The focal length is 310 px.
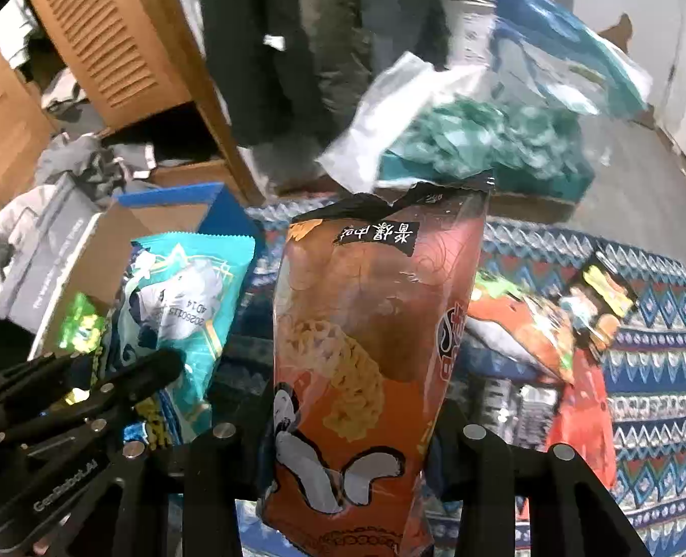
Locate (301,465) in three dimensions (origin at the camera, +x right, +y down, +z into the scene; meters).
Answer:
(-0.012, 0.053, 0.077)

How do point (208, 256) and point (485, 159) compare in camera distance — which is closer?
point (208, 256)

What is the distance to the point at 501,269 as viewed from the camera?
297 millimetres

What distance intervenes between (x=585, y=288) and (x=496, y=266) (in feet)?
0.332

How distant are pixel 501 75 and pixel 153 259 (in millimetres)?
531

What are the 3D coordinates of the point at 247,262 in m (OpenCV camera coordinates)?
(-0.050, -0.008, 0.158)

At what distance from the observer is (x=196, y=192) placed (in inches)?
11.95

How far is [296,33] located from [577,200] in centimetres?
54.1

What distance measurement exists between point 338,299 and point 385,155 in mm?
381

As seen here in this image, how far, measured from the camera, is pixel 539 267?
285mm

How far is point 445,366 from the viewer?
0.078 meters

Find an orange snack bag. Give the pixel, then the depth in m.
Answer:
(373, 351), 0.080 m

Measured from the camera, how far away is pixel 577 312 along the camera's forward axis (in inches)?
9.46

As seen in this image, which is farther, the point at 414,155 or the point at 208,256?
the point at 414,155

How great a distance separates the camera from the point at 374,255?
3.54 inches

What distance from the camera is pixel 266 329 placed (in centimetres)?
30.0

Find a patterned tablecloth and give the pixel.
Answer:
(666,351)

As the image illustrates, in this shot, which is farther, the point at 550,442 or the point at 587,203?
the point at 587,203

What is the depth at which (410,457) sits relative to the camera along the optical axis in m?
0.071
